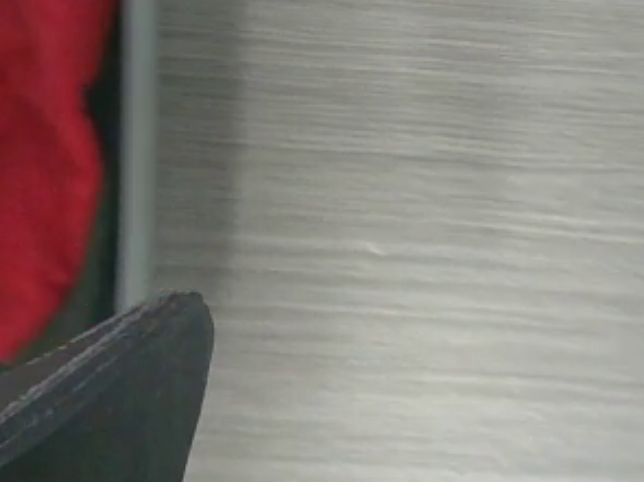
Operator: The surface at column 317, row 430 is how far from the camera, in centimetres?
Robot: 37.8
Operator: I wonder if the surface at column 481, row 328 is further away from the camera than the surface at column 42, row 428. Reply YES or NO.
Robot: YES.
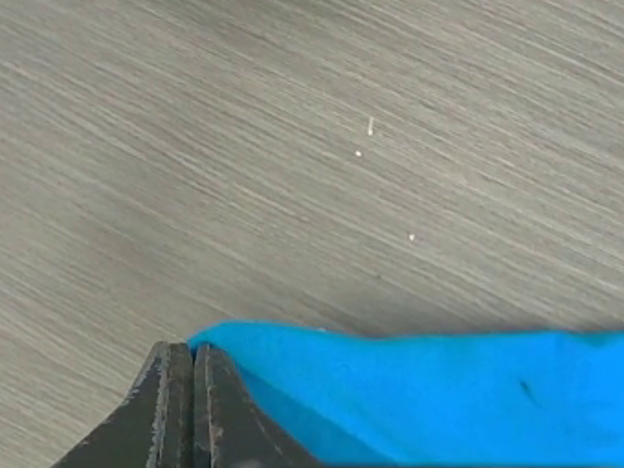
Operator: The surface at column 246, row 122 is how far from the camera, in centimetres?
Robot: 41.3
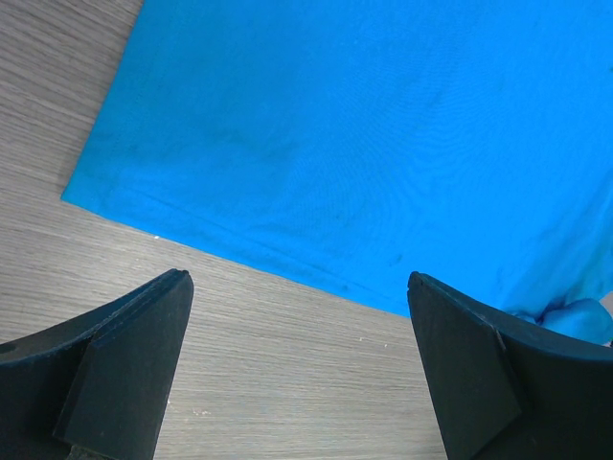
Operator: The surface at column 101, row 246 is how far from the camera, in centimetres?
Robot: 21.9
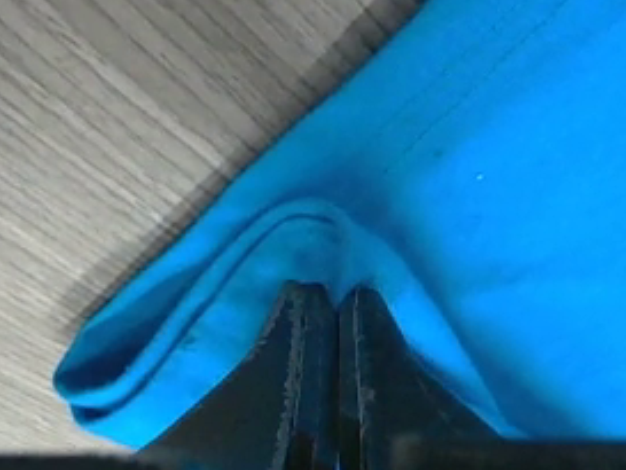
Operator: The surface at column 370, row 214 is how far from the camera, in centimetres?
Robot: 17.1
